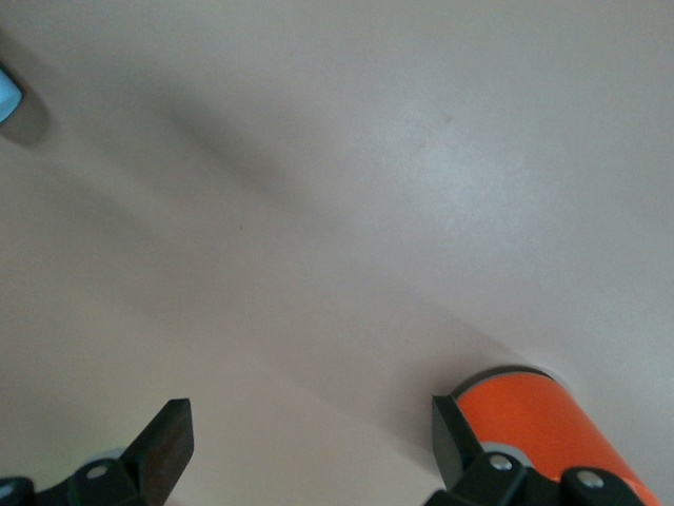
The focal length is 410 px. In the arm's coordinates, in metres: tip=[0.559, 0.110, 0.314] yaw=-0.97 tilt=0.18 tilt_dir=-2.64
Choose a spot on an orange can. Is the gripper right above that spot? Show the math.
Orange can: at (520, 413)
Going straight down, the gripper lands at: (331, 226)
Error right in the picture ≈ 0.206 m
Error up in the picture ≈ -0.193 m
Picture right, in the arm's axes = (cos(yaw), sin(yaw)) = (cos(-0.97), sin(-0.97)) = (0.565, -0.825)
Picture up, in the arm's axes = (-sin(yaw), cos(yaw)) = (0.825, 0.565)
Move = error right × picture right + error up × picture up = 0.206 × (0.565, -0.825) + (-0.193) × (0.825, 0.565) = (-0.043, -0.279) m
Goal = tip + move = (0.559, 0.110) + (-0.043, -0.279) = (0.516, -0.169) m
Distance to move = √((-0.043)² + (-0.279)²) = 0.282 m
Lined up (within 0.02 m)? 0.282 ≥ 0.02, so no
